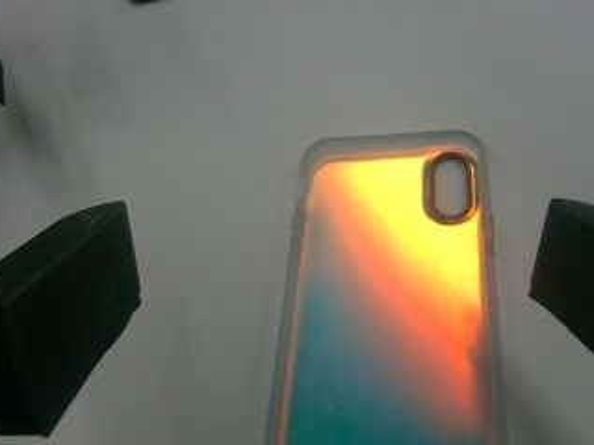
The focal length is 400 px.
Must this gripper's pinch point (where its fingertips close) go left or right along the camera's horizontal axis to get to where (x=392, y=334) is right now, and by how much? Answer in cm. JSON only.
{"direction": "right", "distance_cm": 2.3}

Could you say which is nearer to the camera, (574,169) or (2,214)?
(574,169)

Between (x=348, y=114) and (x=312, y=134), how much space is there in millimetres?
19

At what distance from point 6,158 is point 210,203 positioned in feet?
0.465

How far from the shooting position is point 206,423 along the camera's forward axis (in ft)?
0.480

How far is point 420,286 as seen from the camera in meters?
0.147

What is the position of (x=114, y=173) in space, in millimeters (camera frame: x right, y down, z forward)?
(-94, -25, 210)

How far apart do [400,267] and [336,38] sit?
5.08 inches

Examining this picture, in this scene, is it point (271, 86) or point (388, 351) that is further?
point (271, 86)

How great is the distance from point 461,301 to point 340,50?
0.137 meters

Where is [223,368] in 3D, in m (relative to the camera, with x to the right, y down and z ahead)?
(-0.028, 0.055, 0.153)

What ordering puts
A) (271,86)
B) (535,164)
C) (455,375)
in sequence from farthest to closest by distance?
(271,86)
(535,164)
(455,375)

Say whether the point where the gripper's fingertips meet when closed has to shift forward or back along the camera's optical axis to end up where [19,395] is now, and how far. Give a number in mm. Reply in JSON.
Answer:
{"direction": "back", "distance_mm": 54}

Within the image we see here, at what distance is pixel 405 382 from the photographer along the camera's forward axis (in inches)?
5.31

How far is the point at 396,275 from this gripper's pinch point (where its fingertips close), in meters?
0.049

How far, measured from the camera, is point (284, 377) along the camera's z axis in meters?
0.146

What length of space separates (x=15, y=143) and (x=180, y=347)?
173 mm

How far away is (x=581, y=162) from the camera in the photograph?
151 mm

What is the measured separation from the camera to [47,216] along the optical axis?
0.210 metres

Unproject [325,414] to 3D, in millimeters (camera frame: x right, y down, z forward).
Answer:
(10, 66, 137)

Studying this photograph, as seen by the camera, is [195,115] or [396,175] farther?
[195,115]

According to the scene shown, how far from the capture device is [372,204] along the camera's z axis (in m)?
0.166

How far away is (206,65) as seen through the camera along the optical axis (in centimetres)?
22.7

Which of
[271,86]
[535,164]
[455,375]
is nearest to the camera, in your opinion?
[455,375]

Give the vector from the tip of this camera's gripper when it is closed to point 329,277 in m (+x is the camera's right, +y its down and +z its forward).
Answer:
(0.001, 0.015, 0.045)

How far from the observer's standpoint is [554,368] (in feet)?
0.412

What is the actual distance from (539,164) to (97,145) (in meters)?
0.215
